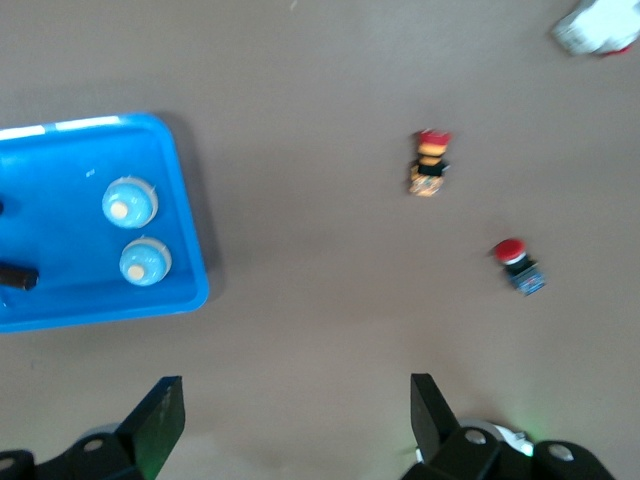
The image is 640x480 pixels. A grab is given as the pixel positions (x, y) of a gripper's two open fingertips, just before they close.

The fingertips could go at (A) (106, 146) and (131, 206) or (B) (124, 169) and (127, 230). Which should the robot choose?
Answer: B

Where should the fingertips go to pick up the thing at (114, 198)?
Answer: [[111, 172], [152, 229]]

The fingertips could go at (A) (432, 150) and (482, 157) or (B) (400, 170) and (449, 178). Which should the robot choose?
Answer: B

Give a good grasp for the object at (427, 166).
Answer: [[406, 159], [450, 166]]

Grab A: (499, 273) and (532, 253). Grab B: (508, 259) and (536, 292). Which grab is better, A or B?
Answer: A

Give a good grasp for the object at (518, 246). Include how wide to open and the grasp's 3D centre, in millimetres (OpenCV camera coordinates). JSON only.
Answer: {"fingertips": [[498, 275], [535, 253]], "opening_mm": 57, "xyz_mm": [273, 33, 540]}

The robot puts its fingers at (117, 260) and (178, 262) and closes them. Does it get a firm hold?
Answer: Yes

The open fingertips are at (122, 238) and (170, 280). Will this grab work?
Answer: Yes

